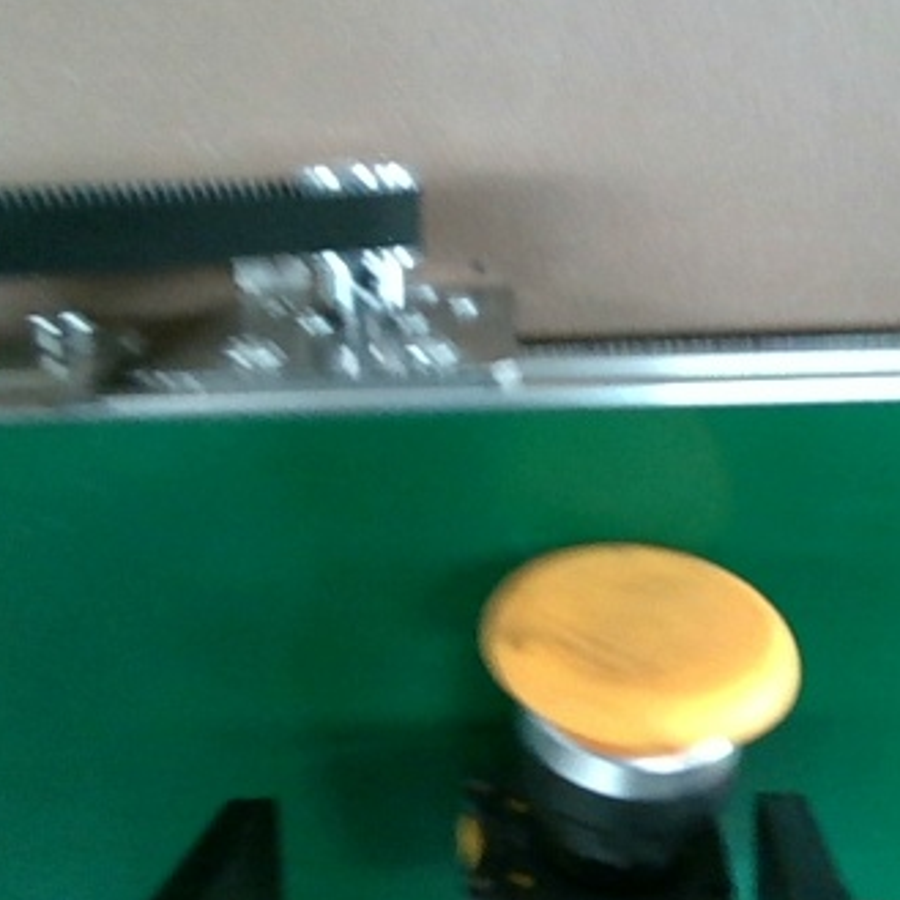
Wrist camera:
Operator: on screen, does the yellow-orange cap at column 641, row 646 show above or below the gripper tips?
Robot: above
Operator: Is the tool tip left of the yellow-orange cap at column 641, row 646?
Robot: yes
